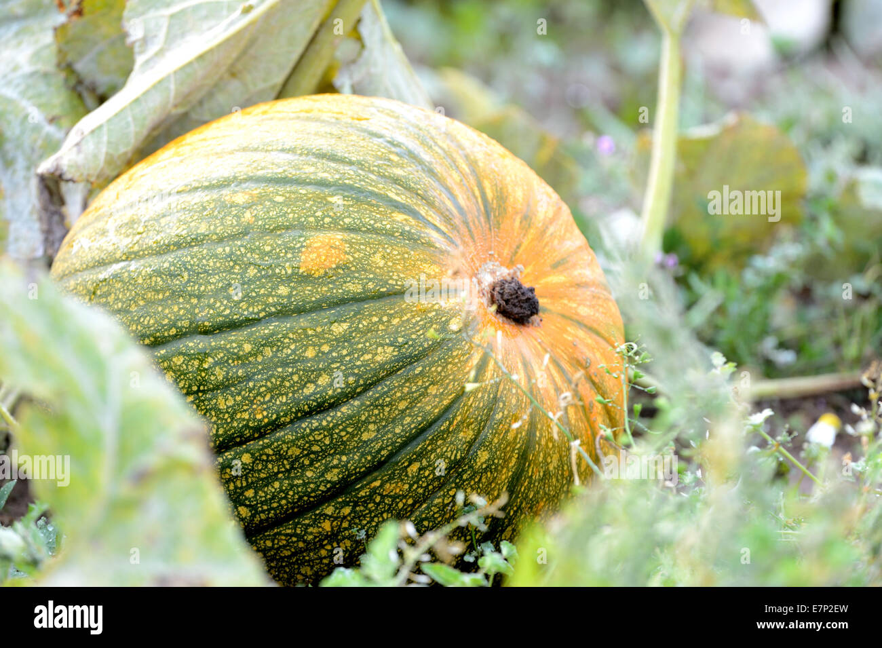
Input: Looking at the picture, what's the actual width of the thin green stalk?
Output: 16 mm
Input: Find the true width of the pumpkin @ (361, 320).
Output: 269 mm
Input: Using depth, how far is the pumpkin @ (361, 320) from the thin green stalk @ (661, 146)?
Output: 336 mm
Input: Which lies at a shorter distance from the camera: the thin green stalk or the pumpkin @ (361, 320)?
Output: the pumpkin
